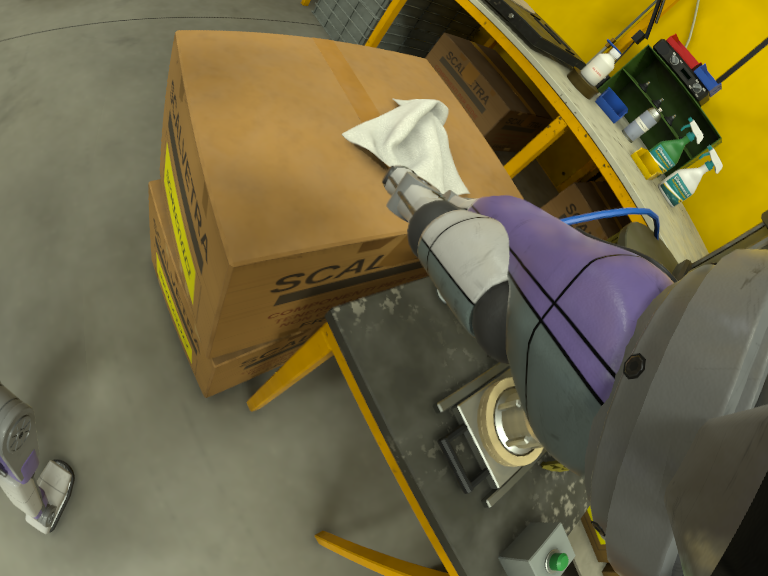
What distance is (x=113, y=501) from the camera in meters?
0.61

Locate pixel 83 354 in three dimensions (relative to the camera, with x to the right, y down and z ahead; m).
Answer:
(-0.723, 0.160, 0.714)

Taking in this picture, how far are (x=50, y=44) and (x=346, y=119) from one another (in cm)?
163.5

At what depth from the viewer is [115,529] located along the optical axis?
586 millimetres

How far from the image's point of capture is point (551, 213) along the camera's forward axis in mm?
1304

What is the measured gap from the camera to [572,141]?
5.675ft

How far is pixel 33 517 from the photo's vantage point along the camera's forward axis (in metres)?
0.43

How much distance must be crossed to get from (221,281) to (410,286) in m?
0.22

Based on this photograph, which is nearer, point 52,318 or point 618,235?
point 618,235

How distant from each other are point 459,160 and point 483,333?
20.88 inches

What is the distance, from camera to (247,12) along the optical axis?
5.186 feet

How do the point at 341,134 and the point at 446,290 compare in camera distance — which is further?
the point at 341,134

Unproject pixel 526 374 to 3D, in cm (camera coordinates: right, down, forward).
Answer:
(2.8, 1.7, 7.1)

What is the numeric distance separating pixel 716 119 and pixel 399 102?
63.40 inches

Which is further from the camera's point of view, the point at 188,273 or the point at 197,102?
the point at 188,273

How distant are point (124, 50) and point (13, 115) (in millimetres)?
550

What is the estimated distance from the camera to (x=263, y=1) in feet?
5.57

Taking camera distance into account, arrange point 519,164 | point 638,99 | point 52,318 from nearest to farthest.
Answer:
point 52,318, point 519,164, point 638,99

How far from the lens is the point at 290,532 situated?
782mm

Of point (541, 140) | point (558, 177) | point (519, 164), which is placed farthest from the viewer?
point (558, 177)

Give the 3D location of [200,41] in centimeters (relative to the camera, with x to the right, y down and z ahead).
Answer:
(-25.8, -34.7, 41.8)

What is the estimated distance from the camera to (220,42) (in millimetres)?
435

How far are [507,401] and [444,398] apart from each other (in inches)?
2.91
